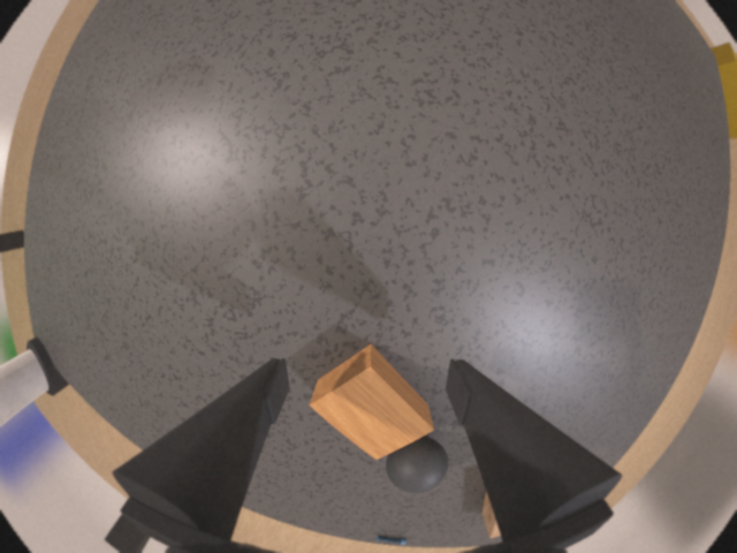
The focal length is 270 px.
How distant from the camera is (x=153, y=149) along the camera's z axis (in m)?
0.120

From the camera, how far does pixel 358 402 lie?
125mm

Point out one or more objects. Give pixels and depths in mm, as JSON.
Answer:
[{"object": "ball", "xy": [417, 466], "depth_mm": 125}, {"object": "block", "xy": [372, 404], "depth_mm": 125}, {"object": "bolt", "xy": [393, 539], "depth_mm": 193}]

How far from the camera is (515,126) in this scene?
115 mm

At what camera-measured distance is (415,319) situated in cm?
14.0

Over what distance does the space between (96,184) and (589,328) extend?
1.237 feet

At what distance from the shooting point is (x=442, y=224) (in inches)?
5.07

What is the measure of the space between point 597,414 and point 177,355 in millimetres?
343

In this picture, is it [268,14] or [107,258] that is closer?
[268,14]

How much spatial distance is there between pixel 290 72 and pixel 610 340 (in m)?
0.275

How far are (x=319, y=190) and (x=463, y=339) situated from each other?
0.110 m

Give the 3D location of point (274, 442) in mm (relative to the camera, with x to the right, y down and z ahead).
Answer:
(-69, 122, 164)

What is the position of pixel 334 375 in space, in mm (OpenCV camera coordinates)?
(-18, 53, 140)

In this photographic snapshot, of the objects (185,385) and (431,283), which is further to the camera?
(185,385)

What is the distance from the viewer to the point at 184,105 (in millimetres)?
115

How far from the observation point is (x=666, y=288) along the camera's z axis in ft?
0.432

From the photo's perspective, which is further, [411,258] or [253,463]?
[411,258]

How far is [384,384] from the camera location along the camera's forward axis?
122 mm
